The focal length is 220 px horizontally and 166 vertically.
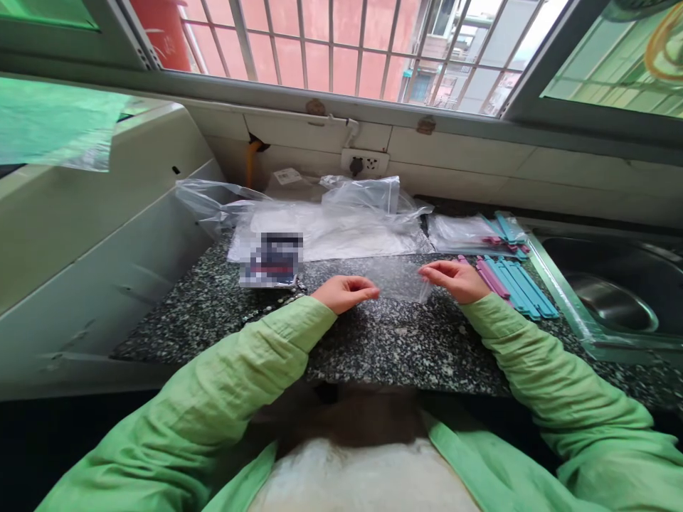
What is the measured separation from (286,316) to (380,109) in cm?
55.6

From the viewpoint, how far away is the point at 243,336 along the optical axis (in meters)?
0.271

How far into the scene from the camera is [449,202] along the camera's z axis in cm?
62.7

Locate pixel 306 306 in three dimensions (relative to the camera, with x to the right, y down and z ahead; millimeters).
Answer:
(-43, 84, 285)

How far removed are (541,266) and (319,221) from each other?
0.498m

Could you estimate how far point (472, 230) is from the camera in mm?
490

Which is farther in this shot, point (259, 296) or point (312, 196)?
point (312, 196)

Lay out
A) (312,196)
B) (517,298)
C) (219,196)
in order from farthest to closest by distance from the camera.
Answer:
(312,196) > (219,196) > (517,298)

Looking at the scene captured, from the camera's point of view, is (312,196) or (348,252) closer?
(348,252)

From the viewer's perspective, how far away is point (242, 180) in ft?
2.033

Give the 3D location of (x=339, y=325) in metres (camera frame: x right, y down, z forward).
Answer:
(-0.003, 0.140, 0.339)

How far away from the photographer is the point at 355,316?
0.351 m

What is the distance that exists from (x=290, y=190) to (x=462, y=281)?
50.6 cm

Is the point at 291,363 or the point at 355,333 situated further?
the point at 355,333

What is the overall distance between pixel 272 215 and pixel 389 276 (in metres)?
0.303

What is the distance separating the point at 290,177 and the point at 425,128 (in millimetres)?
347

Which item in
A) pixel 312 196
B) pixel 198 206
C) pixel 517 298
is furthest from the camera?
pixel 312 196

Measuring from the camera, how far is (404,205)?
54.7 cm

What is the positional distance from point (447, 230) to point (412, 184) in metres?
0.224

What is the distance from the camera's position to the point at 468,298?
11.15 inches

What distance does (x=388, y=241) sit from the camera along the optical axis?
1.554 feet

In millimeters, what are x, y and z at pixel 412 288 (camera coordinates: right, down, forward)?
(128, 78, 392)

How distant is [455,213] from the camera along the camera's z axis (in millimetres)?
571
